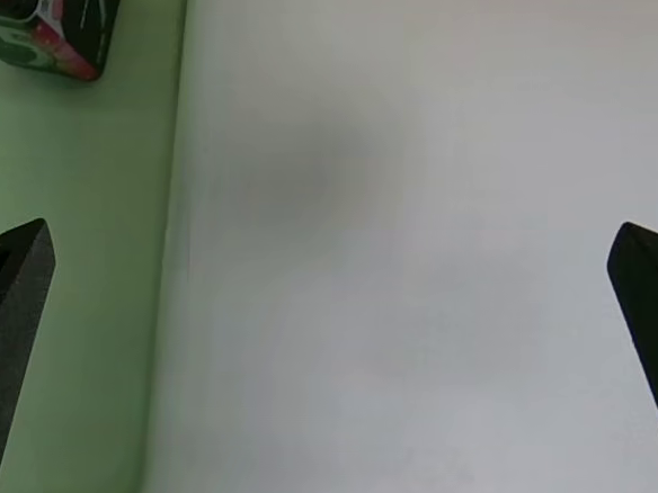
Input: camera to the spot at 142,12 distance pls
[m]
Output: 0.291 metres.
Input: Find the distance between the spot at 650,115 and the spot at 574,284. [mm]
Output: 72 millimetres.
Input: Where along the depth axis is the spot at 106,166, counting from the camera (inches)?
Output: 11.1 inches.
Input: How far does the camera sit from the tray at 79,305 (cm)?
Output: 27.6 centimetres.
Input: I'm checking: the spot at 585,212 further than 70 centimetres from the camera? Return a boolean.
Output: False
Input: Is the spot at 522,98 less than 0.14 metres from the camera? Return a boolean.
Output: False
